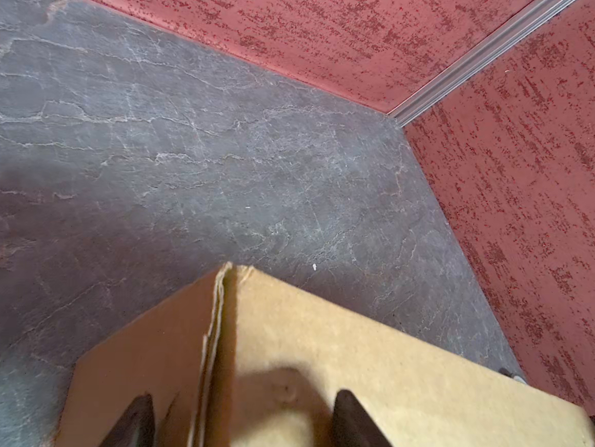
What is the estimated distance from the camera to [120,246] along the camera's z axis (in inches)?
9.38

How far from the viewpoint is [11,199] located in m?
0.197

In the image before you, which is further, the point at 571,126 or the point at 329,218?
the point at 571,126

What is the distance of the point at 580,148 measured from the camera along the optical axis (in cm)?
67.8

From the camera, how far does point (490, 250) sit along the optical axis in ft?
2.504

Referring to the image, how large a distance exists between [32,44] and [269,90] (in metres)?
0.293

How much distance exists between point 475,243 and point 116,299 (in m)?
0.735

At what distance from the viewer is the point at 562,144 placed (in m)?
0.691

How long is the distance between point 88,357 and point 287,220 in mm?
250

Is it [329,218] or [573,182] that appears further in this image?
[573,182]

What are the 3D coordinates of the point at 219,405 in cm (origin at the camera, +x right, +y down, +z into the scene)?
(-2.0, 4.2, 8.4)

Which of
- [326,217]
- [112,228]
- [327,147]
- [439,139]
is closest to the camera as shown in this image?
[112,228]

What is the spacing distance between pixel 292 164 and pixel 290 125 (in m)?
0.067

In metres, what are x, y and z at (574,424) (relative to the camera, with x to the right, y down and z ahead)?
(0.164, 0.113, 0.242)

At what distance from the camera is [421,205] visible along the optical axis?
687mm

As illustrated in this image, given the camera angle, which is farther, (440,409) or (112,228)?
(112,228)

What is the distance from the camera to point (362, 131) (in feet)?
2.115

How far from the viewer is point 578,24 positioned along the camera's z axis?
0.673 meters

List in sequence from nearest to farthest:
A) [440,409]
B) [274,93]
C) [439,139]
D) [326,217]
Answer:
[440,409]
[326,217]
[274,93]
[439,139]

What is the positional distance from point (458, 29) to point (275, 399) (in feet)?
2.404

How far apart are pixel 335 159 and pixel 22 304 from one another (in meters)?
0.433

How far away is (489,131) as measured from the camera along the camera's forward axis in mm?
759

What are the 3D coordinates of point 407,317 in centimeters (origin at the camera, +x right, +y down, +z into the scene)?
(13.8, 11.5, 48.5)
